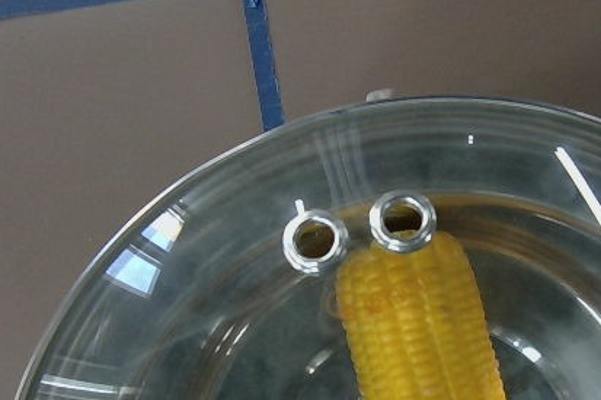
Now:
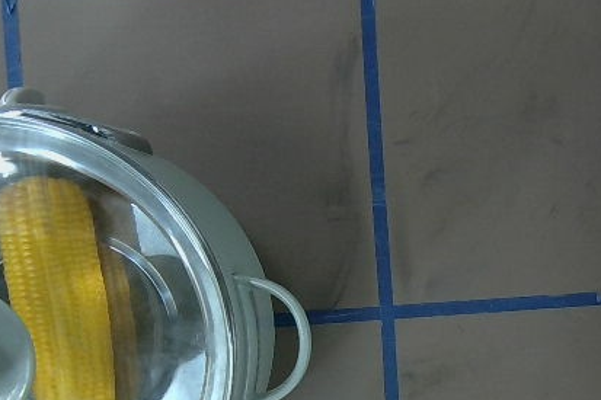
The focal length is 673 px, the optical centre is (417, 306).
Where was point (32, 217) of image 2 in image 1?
[423, 298]
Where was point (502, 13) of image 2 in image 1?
out of view
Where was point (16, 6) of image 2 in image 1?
out of view
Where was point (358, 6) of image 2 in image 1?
out of view
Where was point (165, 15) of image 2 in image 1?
out of view
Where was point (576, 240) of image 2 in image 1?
out of view
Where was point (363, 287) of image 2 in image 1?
out of view
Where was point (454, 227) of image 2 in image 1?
out of view
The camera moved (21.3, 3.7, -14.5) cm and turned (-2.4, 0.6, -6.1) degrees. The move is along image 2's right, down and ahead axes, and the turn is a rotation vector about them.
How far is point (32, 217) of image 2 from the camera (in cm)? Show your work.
Same point in image 1: (423, 298)
Lens distortion: small
Corrected for the turn = (423, 298) rotated by (2.4, -0.6, 6.1) degrees = (418, 270)
Disparity in x = 418 − 32 = 386 px
Pixels from centre = 418 − 417 = 1 px
Depth = (focal length × move right − pixels from centre × move ahead) / disparity = (673 × 21.3 − 1 × (-14.5)) / 386 = (14334.9 − (-14.5)) / 386 = 14349.4 / 386 = 37.2 cm
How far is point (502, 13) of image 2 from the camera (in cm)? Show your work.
Same point in image 1: out of view, so can't triangulate
Depth ≈ 47.2 cm
